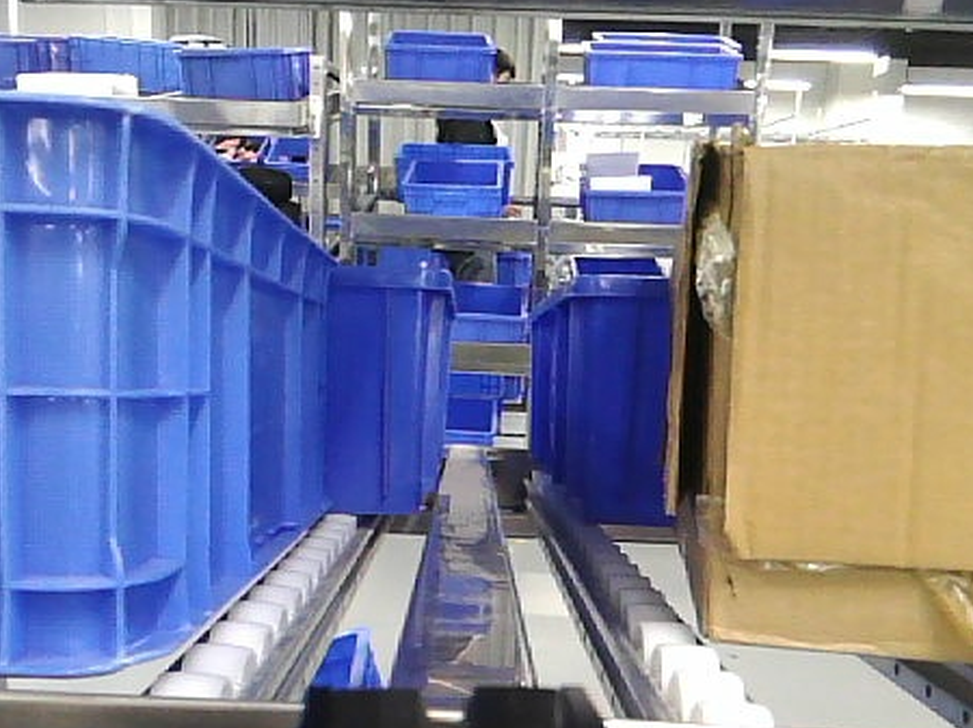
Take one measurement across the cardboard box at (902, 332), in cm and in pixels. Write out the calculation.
True size ≈ 19.2 cm
Opposite edges: (902, 147), (902, 655)
Apparent size = 655 - 147 = 508 px
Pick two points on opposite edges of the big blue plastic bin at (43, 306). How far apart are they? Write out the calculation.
True size ≈ 16.0 cm
Opposite edges: (43, 100), (43, 675)
Apparent size = 675 - 100 = 575 px
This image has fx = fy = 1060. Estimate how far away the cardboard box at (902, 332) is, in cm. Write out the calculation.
Distance from the camera = focal length · true size / apparent size = 1060 · 19.2 / 508 = 40.1 cm
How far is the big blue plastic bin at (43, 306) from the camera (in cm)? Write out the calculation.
Distance from the camera = focal length · true size / apparent size = 1060 · 16.0 / 575 = 29.5 cm
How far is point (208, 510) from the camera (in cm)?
39.6
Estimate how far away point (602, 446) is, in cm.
74.7
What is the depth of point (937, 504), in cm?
40.2
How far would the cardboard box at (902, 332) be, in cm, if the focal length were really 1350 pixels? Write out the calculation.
Distance from the camera = focal length · true size / apparent size = 1350 · 19.2 / 508 = 51.0 cm
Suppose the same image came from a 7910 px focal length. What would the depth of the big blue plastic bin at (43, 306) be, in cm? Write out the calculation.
Distance from the camera = focal length · true size / apparent size = 7910 · 16.0 / 575 = 220.1 cm
